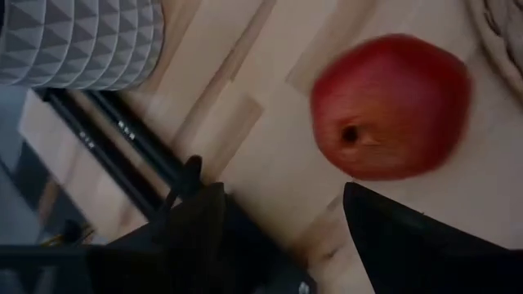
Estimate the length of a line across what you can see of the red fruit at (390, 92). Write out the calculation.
Actual span: about 8.1 cm
Opposite edges: (390, 35), (390, 179)
Span in the image = 179 - 35 = 144 px
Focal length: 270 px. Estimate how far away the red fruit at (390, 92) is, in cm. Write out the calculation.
Distance = focal length * actual span / span in the image = 270 * 8.1 / 144 = 15.2 cm
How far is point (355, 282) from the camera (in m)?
0.227
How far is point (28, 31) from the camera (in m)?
0.178
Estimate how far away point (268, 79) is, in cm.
23.1
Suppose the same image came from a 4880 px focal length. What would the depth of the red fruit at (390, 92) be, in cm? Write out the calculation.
Distance = focal length * actual span / span in the image = 4880 * 8.1 / 144 = 274.5 cm
